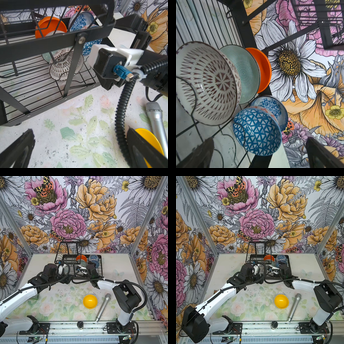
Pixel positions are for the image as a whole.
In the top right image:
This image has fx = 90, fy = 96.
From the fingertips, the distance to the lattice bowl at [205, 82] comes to 0.148 metres.
